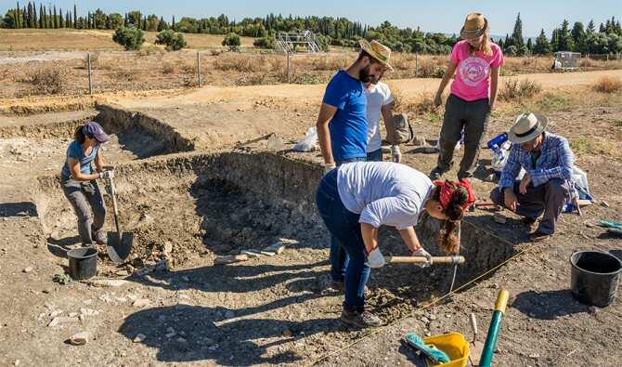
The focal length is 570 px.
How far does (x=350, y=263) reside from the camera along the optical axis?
416 cm

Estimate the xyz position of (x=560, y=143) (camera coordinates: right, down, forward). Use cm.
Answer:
(224, -36, 509)

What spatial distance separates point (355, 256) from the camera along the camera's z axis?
13.2ft

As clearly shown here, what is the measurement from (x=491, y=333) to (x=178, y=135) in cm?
753

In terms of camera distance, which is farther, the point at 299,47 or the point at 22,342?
the point at 299,47

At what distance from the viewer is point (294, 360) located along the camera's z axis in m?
4.16

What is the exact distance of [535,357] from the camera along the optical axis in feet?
12.2

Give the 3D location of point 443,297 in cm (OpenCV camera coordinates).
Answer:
(106, 91, 454)

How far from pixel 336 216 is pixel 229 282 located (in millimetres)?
2371

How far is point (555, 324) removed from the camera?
160 inches

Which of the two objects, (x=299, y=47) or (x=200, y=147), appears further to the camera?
(x=299, y=47)

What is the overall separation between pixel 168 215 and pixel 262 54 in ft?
67.0

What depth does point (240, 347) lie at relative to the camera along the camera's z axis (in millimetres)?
4426

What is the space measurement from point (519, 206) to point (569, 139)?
4096mm

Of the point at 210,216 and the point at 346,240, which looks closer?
the point at 346,240

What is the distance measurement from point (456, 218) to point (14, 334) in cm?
343

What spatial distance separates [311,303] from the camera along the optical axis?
5.14 m

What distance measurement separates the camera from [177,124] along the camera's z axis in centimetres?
1045

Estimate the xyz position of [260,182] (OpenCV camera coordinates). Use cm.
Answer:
(-76, -1, 854)

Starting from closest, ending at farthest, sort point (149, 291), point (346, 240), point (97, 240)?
point (346, 240), point (149, 291), point (97, 240)

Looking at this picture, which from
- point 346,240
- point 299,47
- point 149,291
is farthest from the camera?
point 299,47

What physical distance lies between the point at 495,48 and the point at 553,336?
125 inches

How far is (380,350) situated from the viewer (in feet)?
12.5
